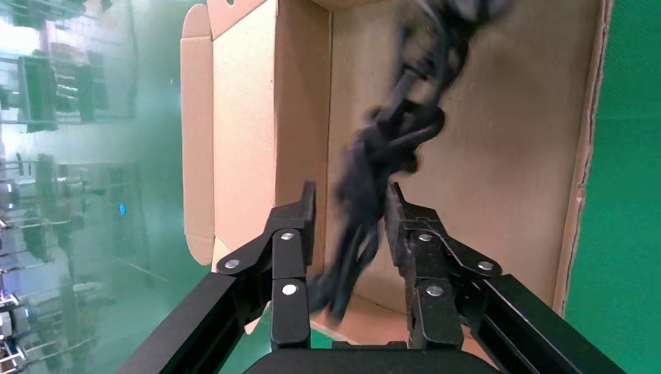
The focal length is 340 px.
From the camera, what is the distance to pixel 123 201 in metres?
0.565

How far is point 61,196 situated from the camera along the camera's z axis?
2.476ft

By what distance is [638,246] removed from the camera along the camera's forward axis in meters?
0.174

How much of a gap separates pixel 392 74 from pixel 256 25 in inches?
4.76

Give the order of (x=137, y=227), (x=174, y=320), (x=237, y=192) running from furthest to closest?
(x=137, y=227) > (x=237, y=192) > (x=174, y=320)

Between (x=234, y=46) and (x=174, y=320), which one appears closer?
(x=174, y=320)

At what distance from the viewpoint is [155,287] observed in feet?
1.729

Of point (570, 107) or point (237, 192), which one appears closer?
point (570, 107)

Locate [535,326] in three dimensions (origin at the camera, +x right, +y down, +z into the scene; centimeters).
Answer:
(5.3, 3.5, 8.7)

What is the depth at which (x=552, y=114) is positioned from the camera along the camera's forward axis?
0.188 m

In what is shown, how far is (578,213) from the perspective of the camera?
18.1 cm

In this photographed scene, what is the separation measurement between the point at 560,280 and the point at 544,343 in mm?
133

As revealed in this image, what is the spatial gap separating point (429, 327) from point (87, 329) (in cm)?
91.1

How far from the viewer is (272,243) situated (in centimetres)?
12.3

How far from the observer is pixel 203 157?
1.326 ft

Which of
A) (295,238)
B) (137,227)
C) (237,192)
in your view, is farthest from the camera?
(137,227)

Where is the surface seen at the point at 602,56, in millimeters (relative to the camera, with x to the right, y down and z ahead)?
(139, -69, 173)

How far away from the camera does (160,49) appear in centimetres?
44.9

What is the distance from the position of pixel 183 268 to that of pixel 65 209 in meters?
0.482

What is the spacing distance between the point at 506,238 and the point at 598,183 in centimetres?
5.7

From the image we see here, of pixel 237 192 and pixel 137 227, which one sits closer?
pixel 237 192

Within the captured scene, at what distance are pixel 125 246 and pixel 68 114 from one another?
0.326m

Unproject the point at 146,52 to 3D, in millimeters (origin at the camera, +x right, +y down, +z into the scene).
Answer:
(-258, -195, 472)
